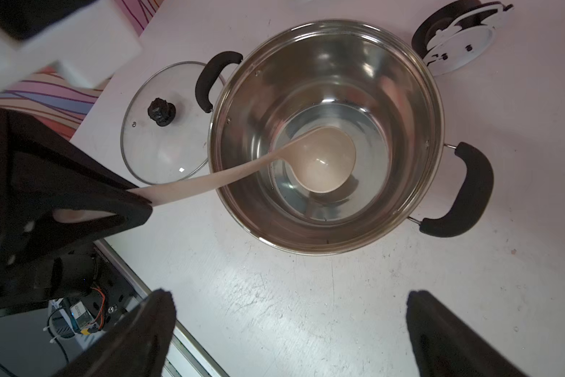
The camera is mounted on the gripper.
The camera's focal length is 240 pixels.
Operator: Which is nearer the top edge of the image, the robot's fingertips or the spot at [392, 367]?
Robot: The robot's fingertips.
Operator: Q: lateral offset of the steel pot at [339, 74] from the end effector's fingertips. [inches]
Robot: 2.4 to the right
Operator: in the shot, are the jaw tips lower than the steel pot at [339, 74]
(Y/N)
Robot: Y.
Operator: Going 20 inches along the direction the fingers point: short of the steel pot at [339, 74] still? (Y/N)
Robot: N.
